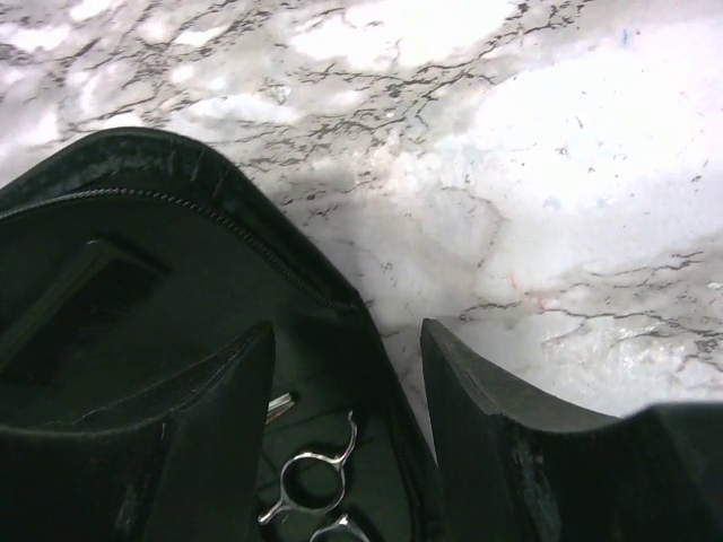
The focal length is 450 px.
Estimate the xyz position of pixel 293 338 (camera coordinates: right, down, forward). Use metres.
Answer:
(-0.025, 0.023, 0.156)

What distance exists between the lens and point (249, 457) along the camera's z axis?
114 millimetres

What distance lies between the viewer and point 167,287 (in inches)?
5.70

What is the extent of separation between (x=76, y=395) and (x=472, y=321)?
0.502 feet

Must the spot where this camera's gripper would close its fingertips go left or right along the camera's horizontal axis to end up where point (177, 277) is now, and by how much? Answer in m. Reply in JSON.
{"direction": "left", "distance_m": 0.054}

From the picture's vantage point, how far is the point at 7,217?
0.105 metres

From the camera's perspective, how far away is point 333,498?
0.162 metres

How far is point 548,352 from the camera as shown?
0.142m

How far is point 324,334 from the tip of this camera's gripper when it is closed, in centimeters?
0.9

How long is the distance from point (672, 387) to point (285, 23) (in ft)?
0.565

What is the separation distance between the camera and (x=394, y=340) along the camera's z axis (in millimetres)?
156

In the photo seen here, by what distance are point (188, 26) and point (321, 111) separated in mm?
61

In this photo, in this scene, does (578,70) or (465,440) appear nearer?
(465,440)

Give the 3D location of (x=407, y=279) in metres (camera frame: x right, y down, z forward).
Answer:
(0.015, 0.002, 0.152)

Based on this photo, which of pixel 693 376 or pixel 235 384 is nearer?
pixel 235 384

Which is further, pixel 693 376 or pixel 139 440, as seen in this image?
pixel 693 376

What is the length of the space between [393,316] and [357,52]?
0.089 metres

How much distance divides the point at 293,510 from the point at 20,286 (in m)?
0.120

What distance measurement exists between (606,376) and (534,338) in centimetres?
2.4

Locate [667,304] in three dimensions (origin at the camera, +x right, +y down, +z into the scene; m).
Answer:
(0.091, 0.009, 0.131)

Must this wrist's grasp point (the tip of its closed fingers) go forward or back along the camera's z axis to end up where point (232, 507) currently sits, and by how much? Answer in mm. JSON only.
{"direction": "back", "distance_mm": 50}

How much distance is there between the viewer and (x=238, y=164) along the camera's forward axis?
6.39 inches

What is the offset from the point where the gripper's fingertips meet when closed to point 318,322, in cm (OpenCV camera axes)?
(-1.0, -0.3, 0.4)

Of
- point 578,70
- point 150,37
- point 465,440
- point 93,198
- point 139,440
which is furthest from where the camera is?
point 150,37

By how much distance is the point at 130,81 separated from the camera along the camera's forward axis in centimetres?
17.0

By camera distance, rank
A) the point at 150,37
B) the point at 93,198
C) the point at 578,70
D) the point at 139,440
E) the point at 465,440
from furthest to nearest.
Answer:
the point at 150,37 → the point at 578,70 → the point at 93,198 → the point at 465,440 → the point at 139,440

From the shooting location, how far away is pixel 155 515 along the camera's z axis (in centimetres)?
6.6
